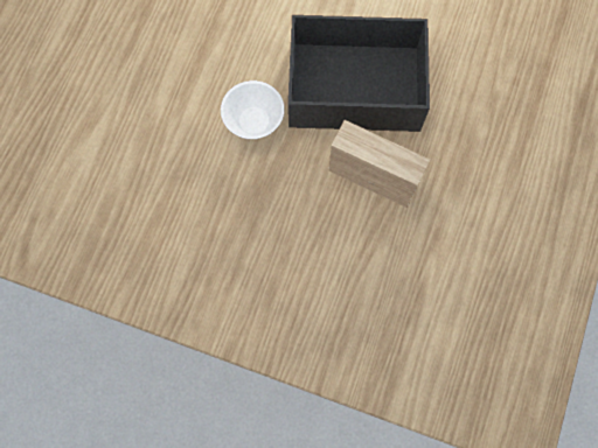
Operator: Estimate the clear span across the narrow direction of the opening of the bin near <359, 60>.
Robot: 0.13 m.
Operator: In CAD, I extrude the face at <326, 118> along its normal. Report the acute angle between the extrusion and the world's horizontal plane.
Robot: 0 degrees.
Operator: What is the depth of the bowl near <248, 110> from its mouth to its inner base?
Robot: 0.04 m.
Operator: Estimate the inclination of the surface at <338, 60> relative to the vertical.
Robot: 90 degrees.
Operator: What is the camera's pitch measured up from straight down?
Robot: 17 degrees.
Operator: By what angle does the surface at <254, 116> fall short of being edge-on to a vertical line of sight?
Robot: 90 degrees.
